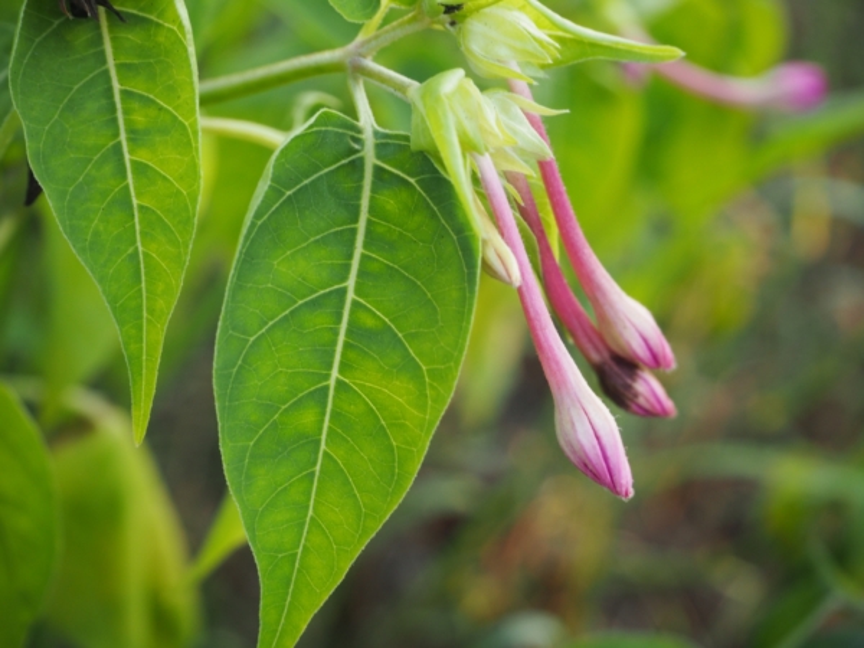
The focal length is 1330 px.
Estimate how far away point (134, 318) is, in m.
0.118
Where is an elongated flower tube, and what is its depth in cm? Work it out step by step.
Location: (560, 367)
Edges: (477, 154), (624, 497)
Size in the image = √((624 - 477)² + (497 - 154)²) = 373 px
Physical size ≈ 3.6 cm
Distance from the camera = focal length · physical size / size in the image = 1330 · 3.6 / 373 = 12.8 cm
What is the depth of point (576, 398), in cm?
13.0
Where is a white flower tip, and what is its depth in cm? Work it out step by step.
Location: (592, 439)
Edges: (559, 386), (627, 498)
Size in the image = √((627 - 559)² + (498 - 386)²) = 131 px
Physical size ≈ 1.3 cm
Distance from the camera = focal length · physical size / size in the image = 1330 · 1.3 / 131 = 13.2 cm
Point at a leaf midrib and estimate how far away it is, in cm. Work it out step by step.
Location: (131, 192)
Edges: (100, 7), (143, 431)
Size in the image = √((143 - 100)² + (431 - 7)²) = 426 px
Physical size ≈ 4.0 cm
Distance from the camera = focal length · physical size / size in the image = 1330 · 4.0 / 426 = 12.5 cm
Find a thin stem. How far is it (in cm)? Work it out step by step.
Location: (308, 64)
Edges: (202, 98), (429, 23)
Size in the image = √((429 - 202)² + (98 - 23)²) = 239 px
Physical size ≈ 2.5 cm
Distance from the camera = focal length · physical size / size in the image = 1330 · 2.5 / 239 = 13.9 cm
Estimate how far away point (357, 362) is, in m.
0.122
